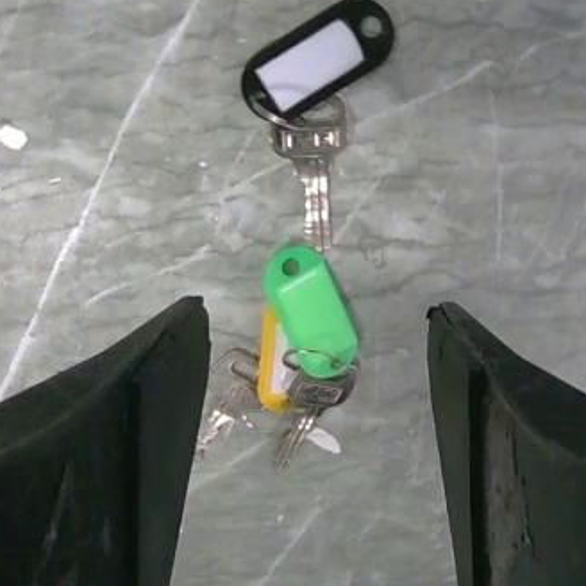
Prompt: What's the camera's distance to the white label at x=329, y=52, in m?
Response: 0.206 m or so.

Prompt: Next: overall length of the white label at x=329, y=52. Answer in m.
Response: My estimate is 0.030 m.

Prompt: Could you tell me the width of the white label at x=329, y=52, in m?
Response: Looks like 0.014 m.

